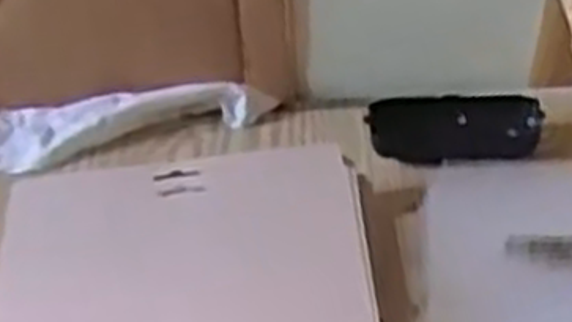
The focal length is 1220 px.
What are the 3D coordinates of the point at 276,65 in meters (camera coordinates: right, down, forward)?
(-0.007, -0.068, 0.865)

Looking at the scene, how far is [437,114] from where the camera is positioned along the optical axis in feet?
2.63

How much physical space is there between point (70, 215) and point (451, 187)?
231 millimetres

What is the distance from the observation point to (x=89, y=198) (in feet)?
2.31

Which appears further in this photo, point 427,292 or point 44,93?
point 44,93

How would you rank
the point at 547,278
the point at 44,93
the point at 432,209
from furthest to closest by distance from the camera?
the point at 44,93, the point at 432,209, the point at 547,278

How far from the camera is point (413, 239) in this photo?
0.71 m

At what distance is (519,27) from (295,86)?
0.542 feet

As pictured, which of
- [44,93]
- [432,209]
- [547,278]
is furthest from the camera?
[44,93]

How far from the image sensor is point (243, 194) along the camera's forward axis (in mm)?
708

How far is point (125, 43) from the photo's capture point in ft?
2.85

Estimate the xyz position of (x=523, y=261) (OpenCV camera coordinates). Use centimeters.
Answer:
(13.3, 5.6, 67.3)

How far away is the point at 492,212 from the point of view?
0.72 meters

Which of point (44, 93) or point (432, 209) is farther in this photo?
point (44, 93)

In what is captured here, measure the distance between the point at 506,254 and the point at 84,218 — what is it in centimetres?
23.8

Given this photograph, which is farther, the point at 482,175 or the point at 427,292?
the point at 482,175

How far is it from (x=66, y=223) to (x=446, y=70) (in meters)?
0.32

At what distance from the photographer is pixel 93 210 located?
0.69 m

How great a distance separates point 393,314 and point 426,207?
10.4 cm

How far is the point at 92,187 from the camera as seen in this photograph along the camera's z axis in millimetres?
711

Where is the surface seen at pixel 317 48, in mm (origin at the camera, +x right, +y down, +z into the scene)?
(22, -80, 863)

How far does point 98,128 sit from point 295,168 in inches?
6.69

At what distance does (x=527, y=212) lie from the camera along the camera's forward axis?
2.344 feet
